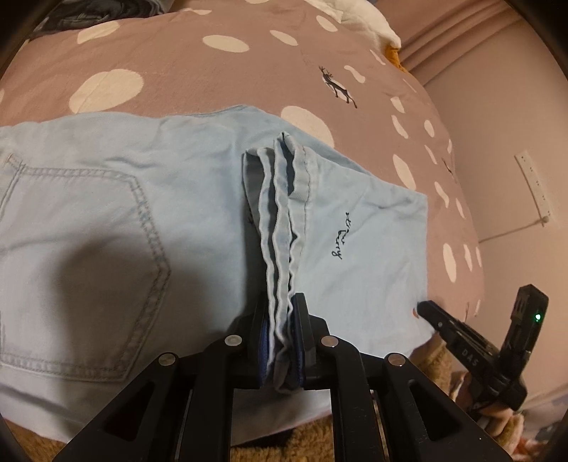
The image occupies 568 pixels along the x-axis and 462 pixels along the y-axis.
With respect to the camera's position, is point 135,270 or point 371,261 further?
point 371,261

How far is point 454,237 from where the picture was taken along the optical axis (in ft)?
1.214

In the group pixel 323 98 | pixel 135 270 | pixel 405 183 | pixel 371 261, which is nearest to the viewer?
pixel 135 270

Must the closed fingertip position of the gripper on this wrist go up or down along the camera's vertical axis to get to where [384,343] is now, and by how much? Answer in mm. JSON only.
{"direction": "down", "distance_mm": 47}

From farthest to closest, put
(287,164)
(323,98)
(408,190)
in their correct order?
(323,98)
(408,190)
(287,164)

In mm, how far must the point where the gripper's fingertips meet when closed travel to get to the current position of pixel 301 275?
19

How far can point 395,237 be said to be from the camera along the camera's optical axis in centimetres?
20.0

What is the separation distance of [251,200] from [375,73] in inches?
24.54

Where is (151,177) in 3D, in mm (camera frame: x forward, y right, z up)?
(91, -66, 33)

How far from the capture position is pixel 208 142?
4.63 inches

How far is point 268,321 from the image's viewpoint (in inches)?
3.76

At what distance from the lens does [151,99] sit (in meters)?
0.119

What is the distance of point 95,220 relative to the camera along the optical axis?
7.0cm

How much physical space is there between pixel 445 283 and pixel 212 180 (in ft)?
1.165

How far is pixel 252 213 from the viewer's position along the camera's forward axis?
12.2 centimetres

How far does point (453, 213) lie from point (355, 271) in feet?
1.570

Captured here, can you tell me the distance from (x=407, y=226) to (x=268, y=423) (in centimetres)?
22.6

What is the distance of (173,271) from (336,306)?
0.104 meters

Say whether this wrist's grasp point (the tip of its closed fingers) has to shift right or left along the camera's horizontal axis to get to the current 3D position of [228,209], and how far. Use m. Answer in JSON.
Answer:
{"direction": "left", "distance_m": 0.030}

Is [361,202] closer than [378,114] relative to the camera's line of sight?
Yes

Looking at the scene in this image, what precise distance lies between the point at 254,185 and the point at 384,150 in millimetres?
262

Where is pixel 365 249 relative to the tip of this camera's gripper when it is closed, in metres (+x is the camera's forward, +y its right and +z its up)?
(0.042, 0.068, 0.030)

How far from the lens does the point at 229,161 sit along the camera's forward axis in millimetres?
124

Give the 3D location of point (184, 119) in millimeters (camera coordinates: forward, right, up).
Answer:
(113, -63, 79)

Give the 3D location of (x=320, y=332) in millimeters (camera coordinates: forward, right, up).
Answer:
(85, 16, -37)

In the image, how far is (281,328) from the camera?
9.5 cm

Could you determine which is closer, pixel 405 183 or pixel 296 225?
pixel 296 225
